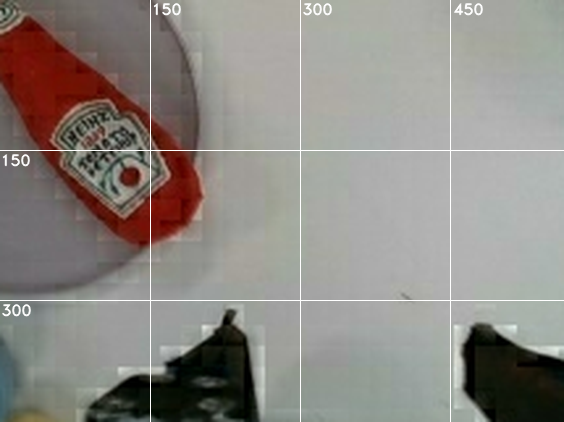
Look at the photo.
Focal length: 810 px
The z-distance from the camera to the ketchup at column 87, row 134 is forty-nine centimetres.
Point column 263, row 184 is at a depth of fifty-seven centimetres.
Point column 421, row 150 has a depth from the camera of fifty-nine centimetres.
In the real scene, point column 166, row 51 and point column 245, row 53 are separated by six centimetres, point to point.
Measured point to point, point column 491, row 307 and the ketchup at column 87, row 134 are thirty-one centimetres apart.
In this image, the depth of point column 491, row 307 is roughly fifty-nine centimetres.
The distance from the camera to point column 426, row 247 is fifty-nine centimetres.
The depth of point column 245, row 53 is fifty-seven centimetres.
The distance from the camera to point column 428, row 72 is fifty-nine centimetres.
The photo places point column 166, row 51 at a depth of fifty-six centimetres.
